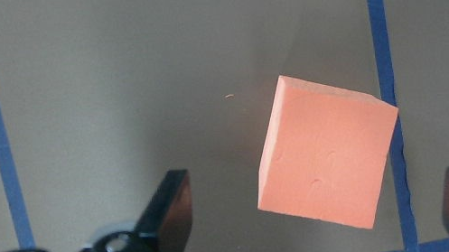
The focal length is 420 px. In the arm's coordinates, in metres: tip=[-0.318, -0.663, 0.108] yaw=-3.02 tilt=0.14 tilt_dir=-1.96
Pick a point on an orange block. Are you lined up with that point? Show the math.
Orange block: pixel (329, 134)
Where the gripper would land: (303, 147)
Gap right in the image ≈ 0.013 m
Gap up in the image ≈ 0.006 m
Image right, in the arm's axes = (cos(yaw), sin(yaw)) = (cos(-3.02), sin(-3.02)) = (-0.993, -0.121)
Image up, in the arm's axes = (-sin(yaw), cos(yaw)) = (0.121, -0.993)
Move = gap right × image right + gap up × image up = 0.013 × (-0.993, -0.121) + 0.006 × (0.121, -0.993) = (-0.012, -0.008) m
New position = tip + move = (-0.318, -0.663) + (-0.012, -0.008) = (-0.330, -0.671) m
Length of the move = √((-0.012)² + (-0.008)²) = 0.014 m
Lined up (within 0.02 m)? 0.014 < 0.02, so yes
